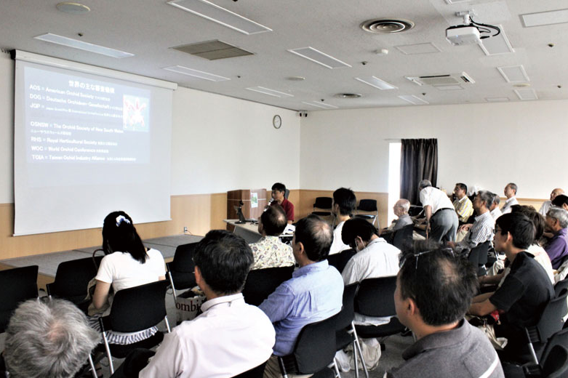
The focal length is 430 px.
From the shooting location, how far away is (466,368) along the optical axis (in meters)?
1.26

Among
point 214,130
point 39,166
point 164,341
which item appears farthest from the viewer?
point 214,130

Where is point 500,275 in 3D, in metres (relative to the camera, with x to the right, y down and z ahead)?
(1.73, 0.69, 3.42)

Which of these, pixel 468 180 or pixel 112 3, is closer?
pixel 112 3

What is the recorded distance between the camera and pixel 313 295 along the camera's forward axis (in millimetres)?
2433

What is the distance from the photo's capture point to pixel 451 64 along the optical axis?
622 centimetres

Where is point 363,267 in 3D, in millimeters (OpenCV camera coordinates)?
(609, 601, 3289)

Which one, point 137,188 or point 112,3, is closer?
point 112,3

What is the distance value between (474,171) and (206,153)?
6.21m

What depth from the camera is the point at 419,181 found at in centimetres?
1051

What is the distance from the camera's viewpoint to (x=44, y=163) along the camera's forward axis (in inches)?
241

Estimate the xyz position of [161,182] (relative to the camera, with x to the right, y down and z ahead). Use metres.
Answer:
(-2.29, -0.13, 7.98)

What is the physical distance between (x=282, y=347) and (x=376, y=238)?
1393 mm

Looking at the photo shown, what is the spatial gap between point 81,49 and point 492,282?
18.4ft

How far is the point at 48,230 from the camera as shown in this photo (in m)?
6.24

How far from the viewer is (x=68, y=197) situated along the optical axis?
647 centimetres

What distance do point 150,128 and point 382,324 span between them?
585 centimetres

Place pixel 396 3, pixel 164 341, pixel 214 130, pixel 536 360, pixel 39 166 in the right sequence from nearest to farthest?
pixel 164 341 → pixel 536 360 → pixel 396 3 → pixel 39 166 → pixel 214 130

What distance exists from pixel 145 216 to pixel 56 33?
11.7 ft

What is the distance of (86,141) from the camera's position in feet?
21.8

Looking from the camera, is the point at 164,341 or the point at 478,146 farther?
the point at 478,146

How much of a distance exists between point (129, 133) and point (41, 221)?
6.65 ft

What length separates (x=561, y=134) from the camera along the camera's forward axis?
915 centimetres
